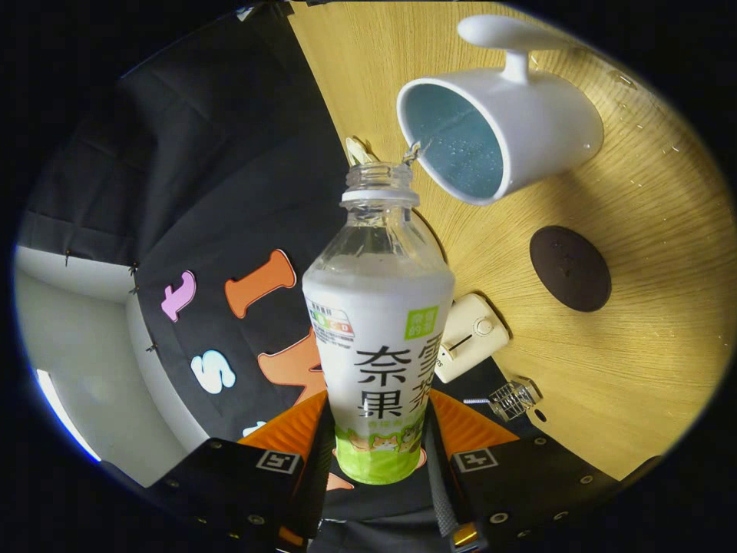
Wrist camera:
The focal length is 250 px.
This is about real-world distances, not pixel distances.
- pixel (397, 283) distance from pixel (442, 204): 36.9 cm.
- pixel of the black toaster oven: Not in this picture.
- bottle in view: Yes.
